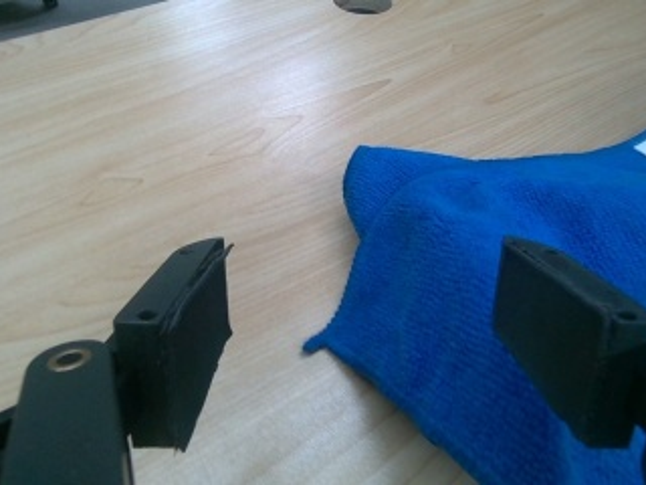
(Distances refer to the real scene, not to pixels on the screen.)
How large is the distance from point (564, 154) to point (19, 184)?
0.948 feet

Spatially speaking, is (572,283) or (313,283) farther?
(313,283)

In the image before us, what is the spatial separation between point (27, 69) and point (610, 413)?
349 mm

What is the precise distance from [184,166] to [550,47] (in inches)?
11.20

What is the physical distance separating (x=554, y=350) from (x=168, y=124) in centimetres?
23.5

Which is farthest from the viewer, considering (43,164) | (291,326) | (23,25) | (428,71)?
(23,25)

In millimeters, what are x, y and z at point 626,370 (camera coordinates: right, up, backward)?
(47, -20, -69)

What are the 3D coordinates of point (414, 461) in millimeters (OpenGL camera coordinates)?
(31, -74, -148)

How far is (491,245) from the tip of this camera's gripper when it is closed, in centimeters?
6.1

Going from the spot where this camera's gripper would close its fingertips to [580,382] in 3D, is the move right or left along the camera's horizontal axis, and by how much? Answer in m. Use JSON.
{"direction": "right", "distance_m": 0.035}

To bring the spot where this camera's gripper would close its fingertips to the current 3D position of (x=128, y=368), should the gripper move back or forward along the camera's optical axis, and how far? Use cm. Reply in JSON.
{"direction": "back", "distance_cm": 4.6}

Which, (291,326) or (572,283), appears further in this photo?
(291,326)

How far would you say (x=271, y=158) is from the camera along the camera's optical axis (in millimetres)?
238

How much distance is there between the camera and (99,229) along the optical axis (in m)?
0.203

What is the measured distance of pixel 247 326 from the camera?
17.6 centimetres

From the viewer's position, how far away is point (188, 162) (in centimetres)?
23.4

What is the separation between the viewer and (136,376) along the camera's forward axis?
6.7cm

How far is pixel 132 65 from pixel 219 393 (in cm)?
23.5

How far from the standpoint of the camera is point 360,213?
0.197 metres

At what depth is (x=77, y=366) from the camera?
2.47 inches

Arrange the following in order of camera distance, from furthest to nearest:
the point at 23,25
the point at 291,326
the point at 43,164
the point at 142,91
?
the point at 23,25
the point at 142,91
the point at 43,164
the point at 291,326

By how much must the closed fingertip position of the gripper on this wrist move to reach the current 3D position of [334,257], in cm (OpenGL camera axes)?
(-0.3, 0.1, -8.5)

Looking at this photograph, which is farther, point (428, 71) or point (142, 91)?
point (428, 71)

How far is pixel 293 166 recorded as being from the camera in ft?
0.772

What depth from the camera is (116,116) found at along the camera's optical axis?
10.05 inches

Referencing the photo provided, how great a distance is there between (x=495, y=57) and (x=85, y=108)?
279 millimetres

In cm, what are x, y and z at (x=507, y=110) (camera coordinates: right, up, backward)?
(11.6, 8.3, -27.7)
